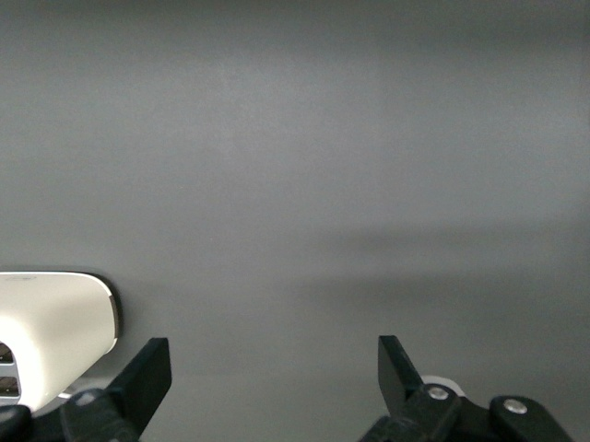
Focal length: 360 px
Tool tip moves 480 millimeters along its heading. Still short of the white appliance @ (46, 342) afterwards?
no
The white appliance @ (46, 342) sits on which side of the fingers, left or right?
left
